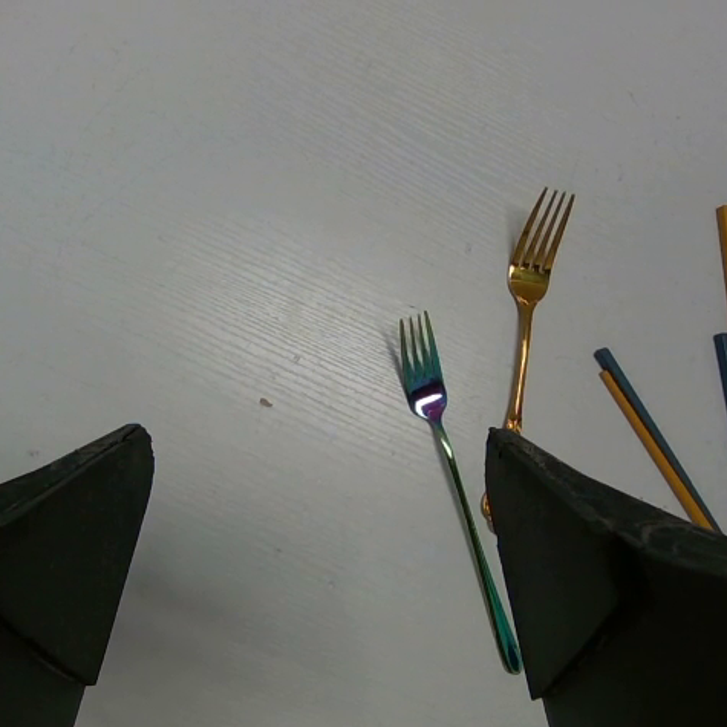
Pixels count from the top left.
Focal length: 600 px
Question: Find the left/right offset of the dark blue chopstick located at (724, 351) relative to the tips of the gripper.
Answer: Maybe 25.4 cm right.

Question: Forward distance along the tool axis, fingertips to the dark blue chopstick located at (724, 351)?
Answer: 17.4 cm from the fingertips.

